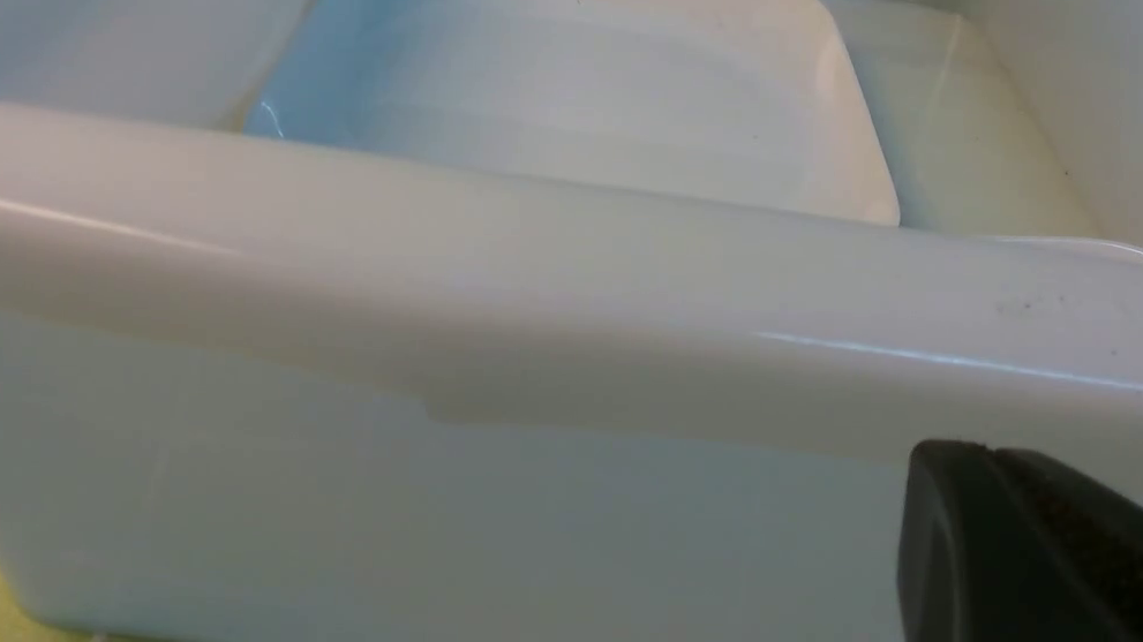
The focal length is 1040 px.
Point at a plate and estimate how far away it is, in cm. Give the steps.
Pixel: (595, 90)
Edges: (302, 29), (868, 115)
Apparent span = sqrt((868 - 302)**2 + (115 - 29)**2) = 572 px
True span ~ 24.9 cm
Depth = focal length * true span / apparent span = 1040 * 24.9 / 572 = 45.3 cm
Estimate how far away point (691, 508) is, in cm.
16.8
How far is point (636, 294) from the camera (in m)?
0.128
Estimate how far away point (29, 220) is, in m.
0.126
